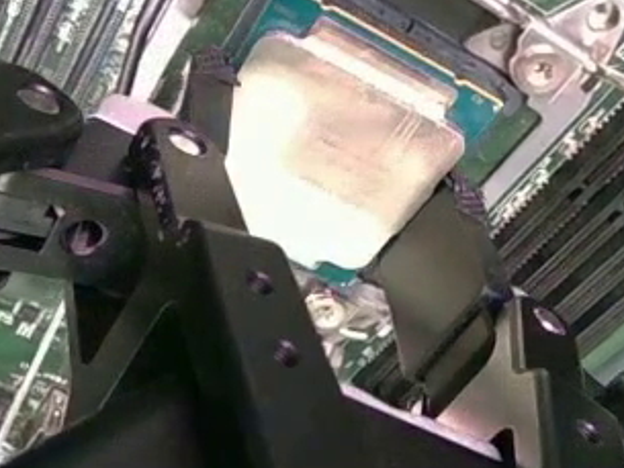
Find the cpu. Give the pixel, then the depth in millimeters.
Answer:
(346, 133), 142 millimeters

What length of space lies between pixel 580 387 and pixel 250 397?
0.189 feet

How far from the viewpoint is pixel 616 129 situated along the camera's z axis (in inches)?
6.09

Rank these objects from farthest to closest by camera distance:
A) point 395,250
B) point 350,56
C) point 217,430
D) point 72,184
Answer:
point 395,250 → point 350,56 → point 72,184 → point 217,430

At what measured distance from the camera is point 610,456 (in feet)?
0.309

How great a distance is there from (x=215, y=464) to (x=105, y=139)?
0.056 meters

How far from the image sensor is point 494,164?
0.163 metres

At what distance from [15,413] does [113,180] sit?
5.23 inches

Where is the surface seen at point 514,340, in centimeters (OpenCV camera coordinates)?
(2.8, 1.5, 11.5)

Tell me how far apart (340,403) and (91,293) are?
4.3 centimetres

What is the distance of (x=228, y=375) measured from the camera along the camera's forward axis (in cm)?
7.3

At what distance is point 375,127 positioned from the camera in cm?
14.2

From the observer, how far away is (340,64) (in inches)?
5.34

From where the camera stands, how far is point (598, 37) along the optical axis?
0.145 metres

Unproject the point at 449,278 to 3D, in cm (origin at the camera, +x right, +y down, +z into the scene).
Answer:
(2.3, 0.7, 13.7)

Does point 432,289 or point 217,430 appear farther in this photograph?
point 432,289

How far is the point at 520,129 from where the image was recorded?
6.21 inches

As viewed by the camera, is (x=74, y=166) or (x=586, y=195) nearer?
(x=74, y=166)
